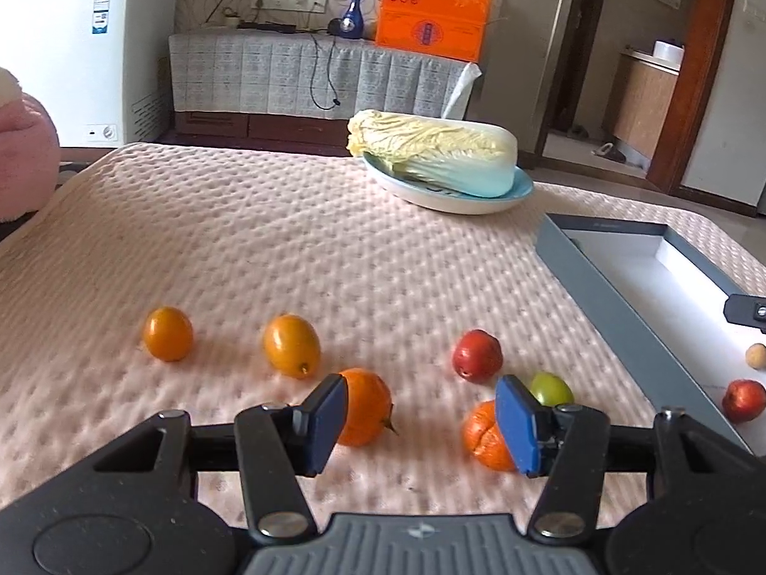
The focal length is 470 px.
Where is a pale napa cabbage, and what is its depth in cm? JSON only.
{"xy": [460, 155], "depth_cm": 50.3}
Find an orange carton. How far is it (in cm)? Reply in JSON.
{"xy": [436, 5], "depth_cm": 154.9}
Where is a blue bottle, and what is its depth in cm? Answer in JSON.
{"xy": [352, 24], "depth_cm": 178.0}
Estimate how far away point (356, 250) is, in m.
0.404
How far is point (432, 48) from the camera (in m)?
1.664
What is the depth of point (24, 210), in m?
0.301
